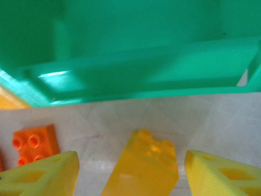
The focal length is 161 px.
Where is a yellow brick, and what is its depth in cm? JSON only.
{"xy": [142, 172], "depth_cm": 8.3}
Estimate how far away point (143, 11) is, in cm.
9.9
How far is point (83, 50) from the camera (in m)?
0.110
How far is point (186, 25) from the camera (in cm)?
9.6
